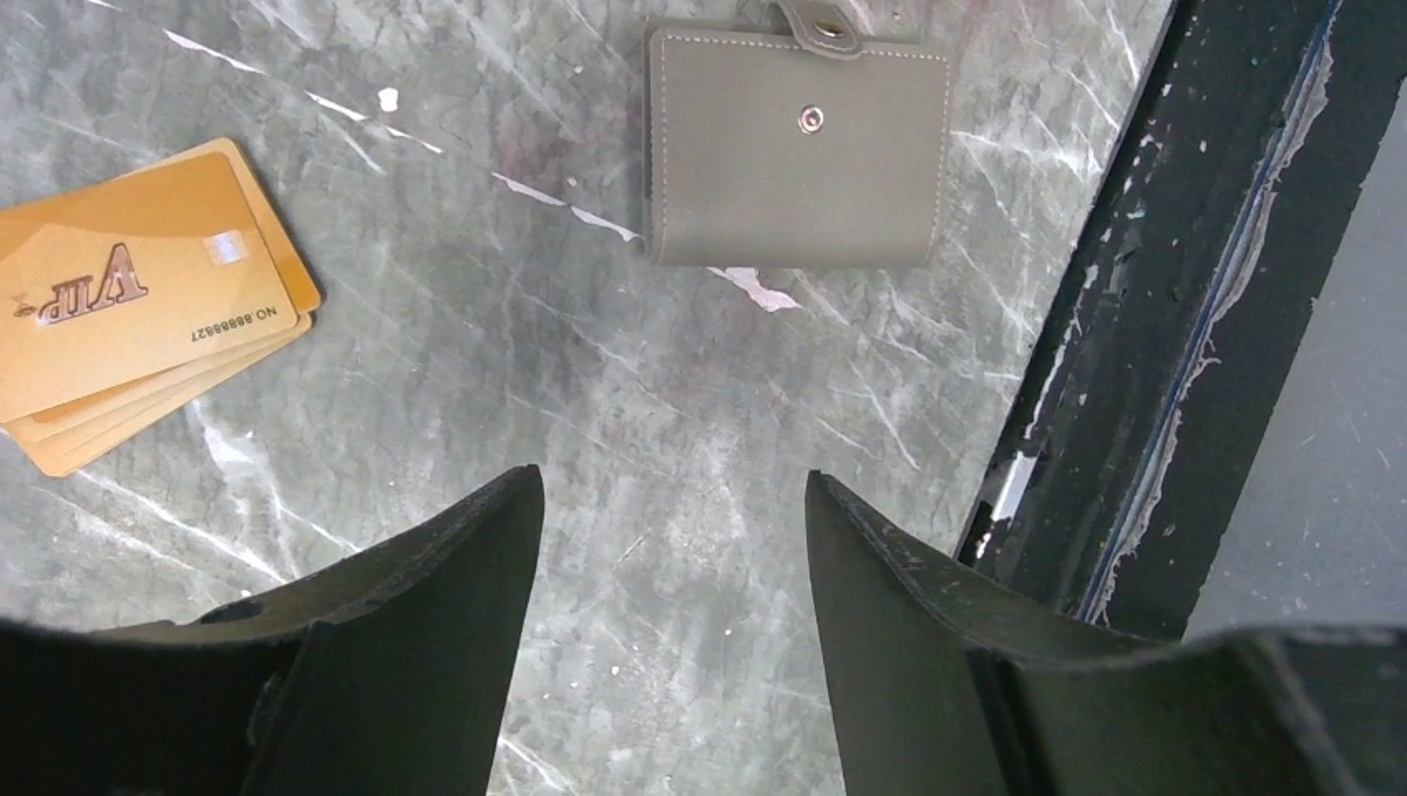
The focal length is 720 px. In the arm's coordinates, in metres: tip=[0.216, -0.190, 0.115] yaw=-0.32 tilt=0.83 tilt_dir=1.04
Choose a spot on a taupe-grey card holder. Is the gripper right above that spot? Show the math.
Taupe-grey card holder: pixel (798, 120)
Spot straight below the gripper: (615, 428)
Offset right in the image ≈ 0.056 m
Offset up in the image ≈ 0.103 m
Image right, in the arm's axes = (cos(yaw), sin(yaw)) = (cos(-0.32), sin(-0.32)) = (0.949, -0.315)
Image up, in the arm's axes = (-sin(yaw), cos(yaw)) = (0.315, 0.949)
Move = offset right × image right + offset up × image up = 0.056 × (0.949, -0.315) + 0.103 × (0.315, 0.949) = (0.086, 0.080) m
Target = tip + move = (0.216, -0.190) + (0.086, 0.080) = (0.302, -0.110) m
Length of the move = √(0.086² + 0.080²) = 0.117 m
Lined up (within 0.02 m)? 0.117 ≥ 0.02, so no
